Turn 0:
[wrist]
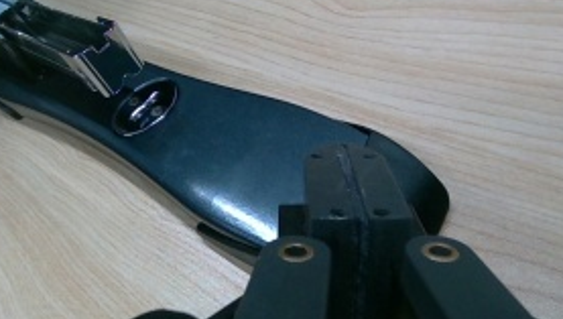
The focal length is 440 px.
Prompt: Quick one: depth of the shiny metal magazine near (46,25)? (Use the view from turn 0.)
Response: 7 inches

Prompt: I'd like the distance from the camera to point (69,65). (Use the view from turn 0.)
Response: 6 inches

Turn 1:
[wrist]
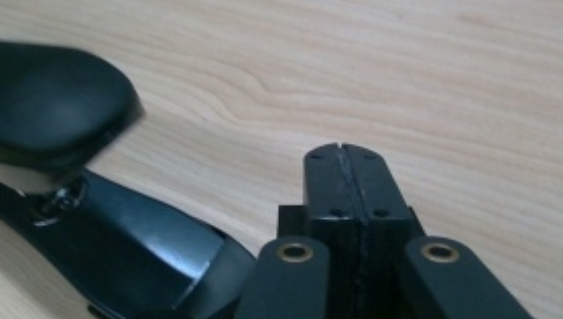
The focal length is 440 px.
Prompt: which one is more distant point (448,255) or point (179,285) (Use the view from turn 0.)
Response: point (179,285)

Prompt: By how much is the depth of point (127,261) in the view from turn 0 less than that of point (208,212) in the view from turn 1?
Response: 2 inches

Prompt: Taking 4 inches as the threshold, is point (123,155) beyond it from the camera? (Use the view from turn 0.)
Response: yes

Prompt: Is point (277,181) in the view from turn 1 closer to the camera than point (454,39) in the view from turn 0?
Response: no

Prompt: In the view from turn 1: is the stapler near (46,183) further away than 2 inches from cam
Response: yes

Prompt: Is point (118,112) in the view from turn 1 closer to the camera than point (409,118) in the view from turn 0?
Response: yes

